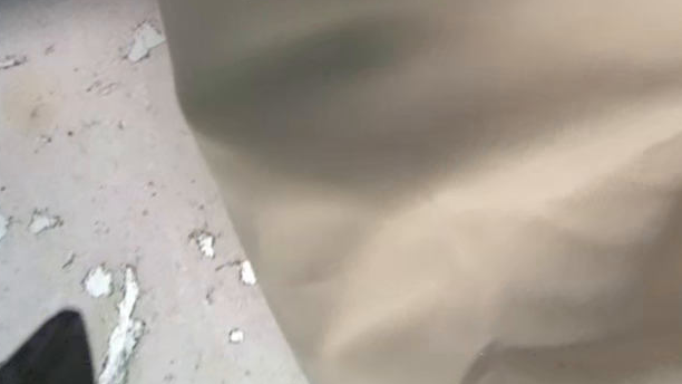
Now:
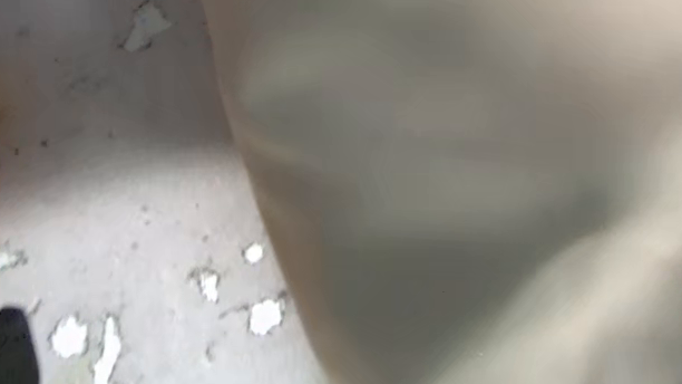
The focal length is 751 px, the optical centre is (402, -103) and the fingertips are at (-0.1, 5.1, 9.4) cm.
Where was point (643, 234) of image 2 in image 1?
[537, 213]
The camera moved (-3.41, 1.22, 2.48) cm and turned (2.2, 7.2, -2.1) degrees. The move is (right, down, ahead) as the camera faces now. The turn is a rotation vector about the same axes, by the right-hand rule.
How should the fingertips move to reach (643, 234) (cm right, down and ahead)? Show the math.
Same point in image 1: (537, 213)
Lens distortion: small
Without the rotation = (537, 213) rotated by (-2.2, -7.2, 2.1) degrees = (431, 246)
Shift in x = 431 − 643 = -212 px
Pixels from centre = 431 − 402 = 29 px
Depth = (focal length × move right − pixels from centre × move ahead) ÷ shift = (751 × (-3.41) − 29 × 2.48) ÷ (-212) = (-2560.91 − 71.92) ÷ (-212) = -2632.83 ÷ (-212) = 12.4 cm
Right of the camera ≈ 4.0 cm
Down from the camera ≈ 5.2 cm
From the fingertips = (right, down, depth) − fingertips = (4.0, 5.2, 12.4) − (-0.1, 5.1, 9.4) = (4.1, 0.1, 3.0) cm
Would closing now pinch that exact spot? no
